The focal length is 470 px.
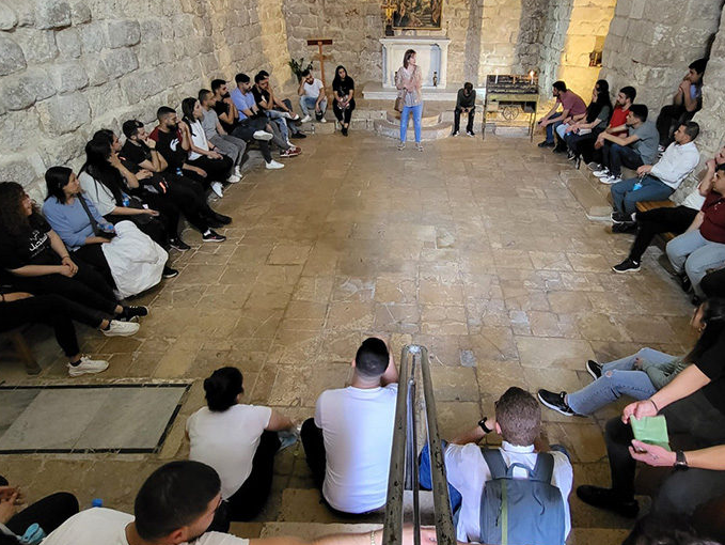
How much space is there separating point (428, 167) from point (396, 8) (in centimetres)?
604

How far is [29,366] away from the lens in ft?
10.9

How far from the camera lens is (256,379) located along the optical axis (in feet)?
10.4

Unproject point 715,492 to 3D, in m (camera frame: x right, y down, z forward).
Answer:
(1.43, 0.89, 1.77)

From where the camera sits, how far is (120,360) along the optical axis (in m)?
3.43

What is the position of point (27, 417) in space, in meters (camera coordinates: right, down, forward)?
(-1.91, 0.84, 2.93)

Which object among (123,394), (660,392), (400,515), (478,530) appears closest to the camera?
(400,515)

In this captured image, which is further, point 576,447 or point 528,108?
point 528,108

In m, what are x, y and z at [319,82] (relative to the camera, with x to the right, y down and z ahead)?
(-0.72, -3.42, 8.66)

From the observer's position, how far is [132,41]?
5.18 metres

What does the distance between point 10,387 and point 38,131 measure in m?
2.02

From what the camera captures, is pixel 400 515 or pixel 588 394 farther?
pixel 588 394

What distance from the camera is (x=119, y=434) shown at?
9.17 feet

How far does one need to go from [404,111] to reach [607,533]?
21.9 feet

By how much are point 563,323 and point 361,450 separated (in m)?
2.19

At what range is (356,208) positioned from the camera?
5.50 m

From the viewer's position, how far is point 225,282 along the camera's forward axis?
428 cm

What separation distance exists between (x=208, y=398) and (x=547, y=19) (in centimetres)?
1086

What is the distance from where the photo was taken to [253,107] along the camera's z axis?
23.5ft

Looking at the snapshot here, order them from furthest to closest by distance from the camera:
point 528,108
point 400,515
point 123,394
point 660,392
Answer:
1. point 528,108
2. point 123,394
3. point 660,392
4. point 400,515

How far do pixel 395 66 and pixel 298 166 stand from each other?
3653 millimetres

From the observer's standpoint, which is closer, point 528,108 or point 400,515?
point 400,515

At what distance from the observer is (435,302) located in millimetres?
3823
